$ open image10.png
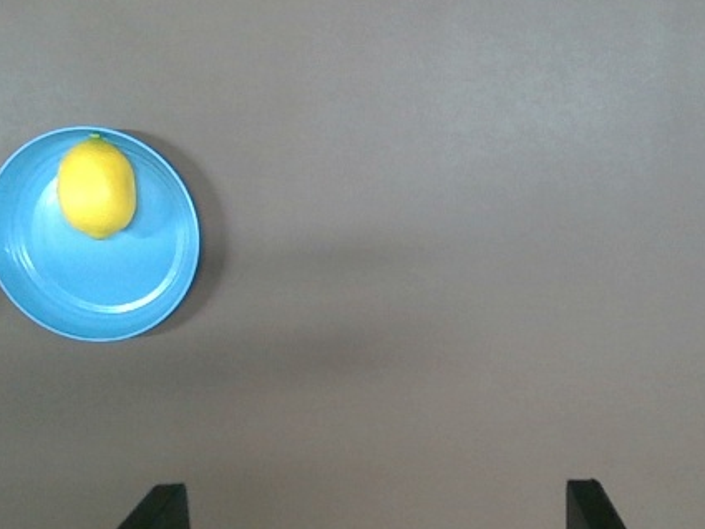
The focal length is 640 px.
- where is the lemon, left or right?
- Left
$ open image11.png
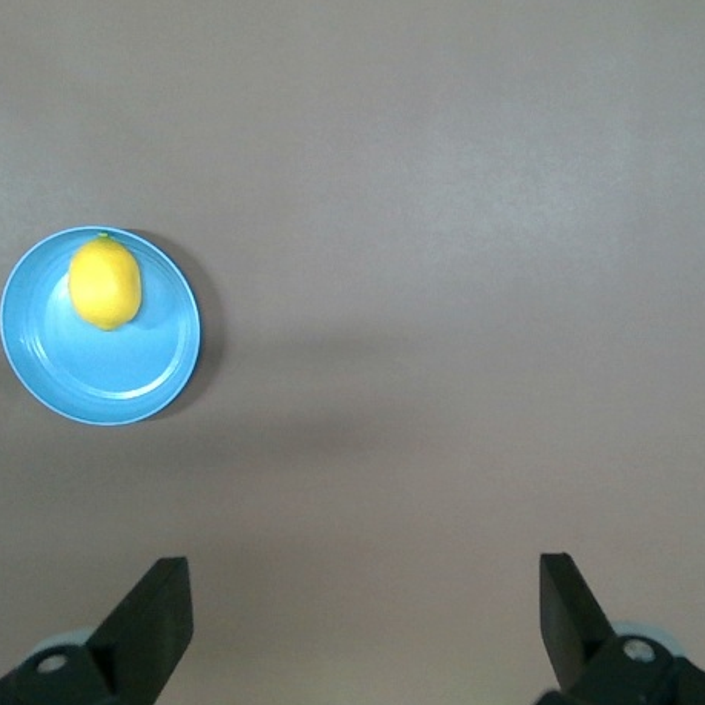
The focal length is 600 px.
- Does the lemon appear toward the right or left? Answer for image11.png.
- Left
